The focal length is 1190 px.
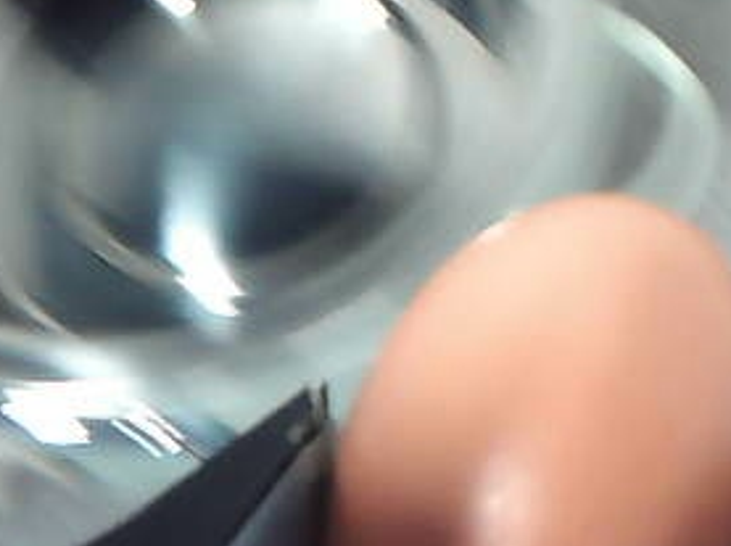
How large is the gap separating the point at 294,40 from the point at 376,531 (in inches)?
12.73

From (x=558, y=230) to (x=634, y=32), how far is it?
0.671 feet

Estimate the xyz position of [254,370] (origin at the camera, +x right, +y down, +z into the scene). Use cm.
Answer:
(-2.6, 2.3, 29.7)

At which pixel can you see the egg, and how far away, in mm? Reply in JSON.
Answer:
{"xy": [555, 507], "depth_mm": 119}

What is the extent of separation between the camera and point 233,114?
432mm

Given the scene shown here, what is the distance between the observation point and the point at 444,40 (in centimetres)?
40.0

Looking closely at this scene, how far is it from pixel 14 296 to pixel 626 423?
0.27 meters

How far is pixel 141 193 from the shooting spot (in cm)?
42.8

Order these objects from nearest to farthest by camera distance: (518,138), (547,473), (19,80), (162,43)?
(547,473)
(518,138)
(19,80)
(162,43)

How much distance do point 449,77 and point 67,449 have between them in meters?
0.17

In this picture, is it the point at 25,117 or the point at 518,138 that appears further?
the point at 25,117

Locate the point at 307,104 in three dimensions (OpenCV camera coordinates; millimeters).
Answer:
(-21, -60, 430)

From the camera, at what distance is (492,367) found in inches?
5.03

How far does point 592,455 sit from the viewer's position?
0.12 m

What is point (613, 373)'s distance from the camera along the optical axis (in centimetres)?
12.6

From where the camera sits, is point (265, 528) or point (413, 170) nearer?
point (265, 528)

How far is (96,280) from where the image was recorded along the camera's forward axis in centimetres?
41.2

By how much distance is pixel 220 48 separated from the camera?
1.415 ft
